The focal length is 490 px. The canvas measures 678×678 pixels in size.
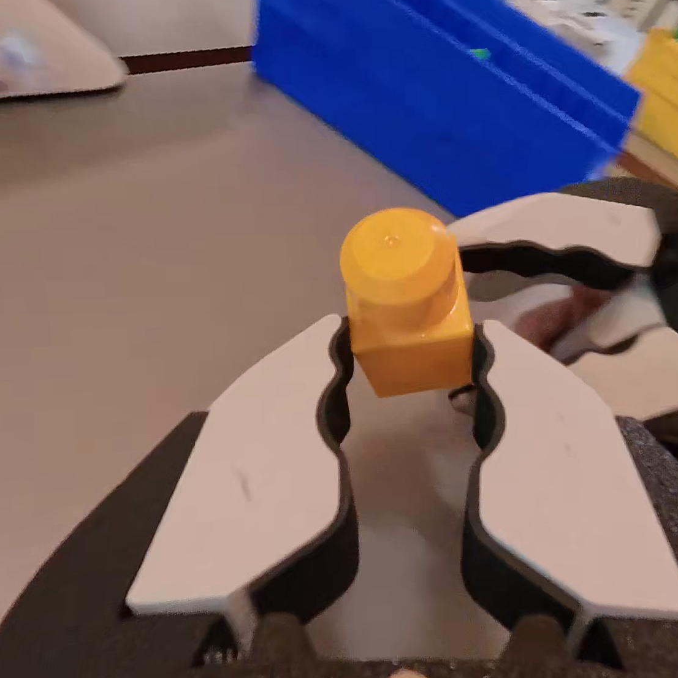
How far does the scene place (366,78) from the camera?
0.364 meters

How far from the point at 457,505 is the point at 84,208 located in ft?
0.760

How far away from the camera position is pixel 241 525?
0.073 meters

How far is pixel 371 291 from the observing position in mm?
111

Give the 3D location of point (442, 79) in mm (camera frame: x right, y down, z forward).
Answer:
(71, -168, 328)

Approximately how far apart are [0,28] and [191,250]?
20.2 cm

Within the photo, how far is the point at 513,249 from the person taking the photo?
152 millimetres

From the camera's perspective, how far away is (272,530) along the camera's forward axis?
0.072 metres

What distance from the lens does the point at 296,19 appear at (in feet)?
1.230

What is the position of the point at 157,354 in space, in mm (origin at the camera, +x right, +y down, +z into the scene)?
(-75, 8, 226)

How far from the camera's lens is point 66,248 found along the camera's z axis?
9.85 inches

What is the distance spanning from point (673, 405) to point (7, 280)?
0.259m

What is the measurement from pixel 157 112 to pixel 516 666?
14.65 inches

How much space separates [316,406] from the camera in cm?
9.5

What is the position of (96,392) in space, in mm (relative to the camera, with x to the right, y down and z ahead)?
(-91, 22, 207)

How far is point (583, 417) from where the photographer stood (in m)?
0.085
